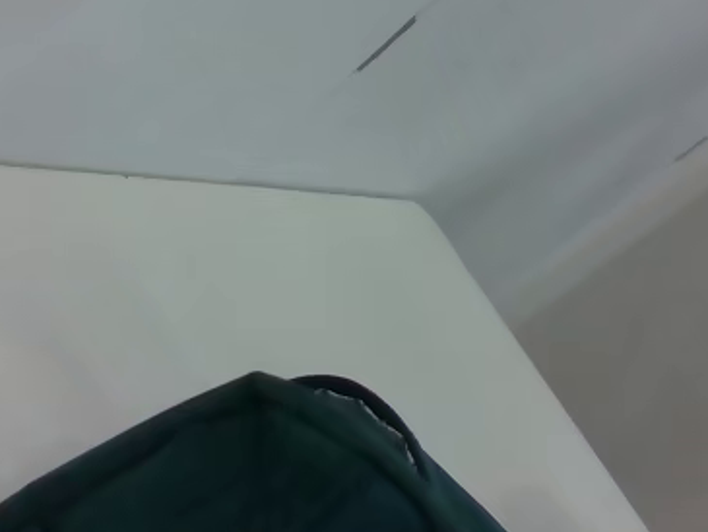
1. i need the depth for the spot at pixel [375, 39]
The spot at pixel [375, 39] sits 24.6in from the camera.
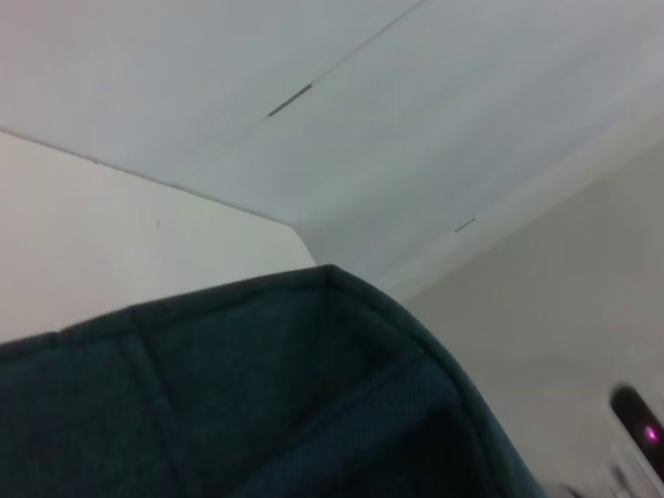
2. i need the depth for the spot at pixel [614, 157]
The spot at pixel [614, 157] sits 56.1in from the camera.
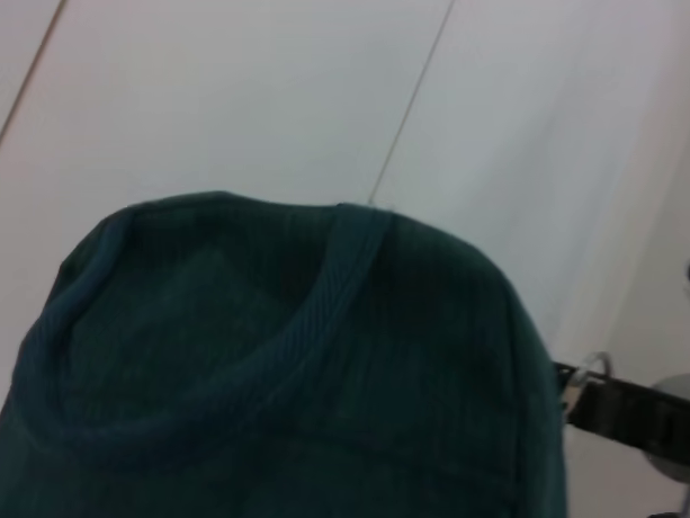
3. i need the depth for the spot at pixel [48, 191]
The spot at pixel [48, 191] sits 17.8in from the camera.
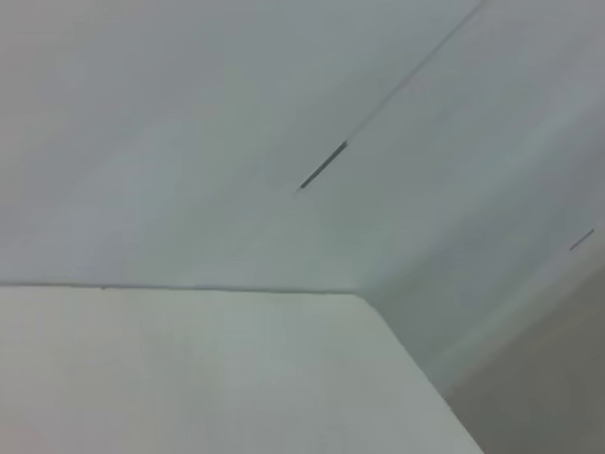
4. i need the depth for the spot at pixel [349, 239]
The spot at pixel [349, 239] sits 29.9in from the camera.
